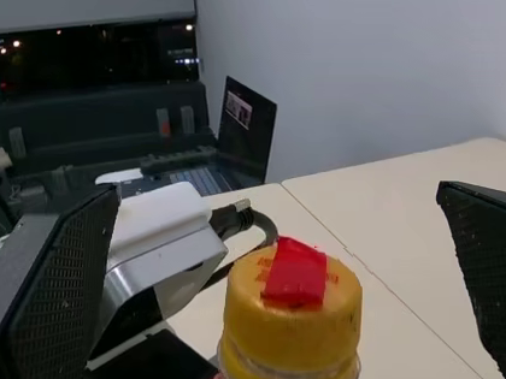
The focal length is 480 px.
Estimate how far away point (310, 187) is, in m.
0.700
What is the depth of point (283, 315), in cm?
9.3
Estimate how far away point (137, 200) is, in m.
0.149
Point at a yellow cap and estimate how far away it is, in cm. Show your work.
Position in the image: (292, 356)
Endpoints: (224, 319), (358, 337)
Size in pixels = √((358 − 224)² + (337 − 319)²) = 135 px
True size ≈ 2.8 cm
Depth = focal length × true size ÷ size in pixels = 480 × 2.8 ÷ 135 = 10.0 cm
